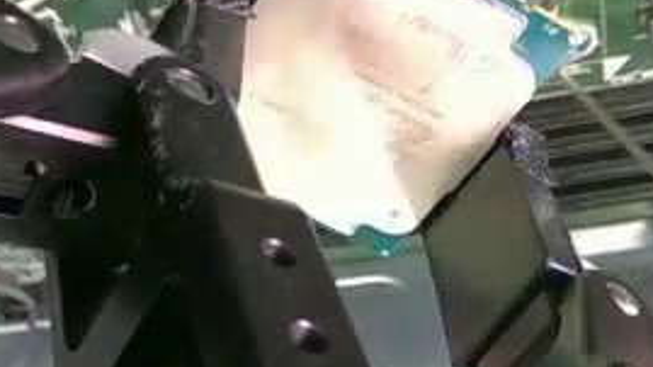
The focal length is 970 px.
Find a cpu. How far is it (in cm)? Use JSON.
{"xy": [379, 78], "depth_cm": 14.1}
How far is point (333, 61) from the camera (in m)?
0.14
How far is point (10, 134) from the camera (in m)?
0.10
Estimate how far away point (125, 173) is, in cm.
10.5
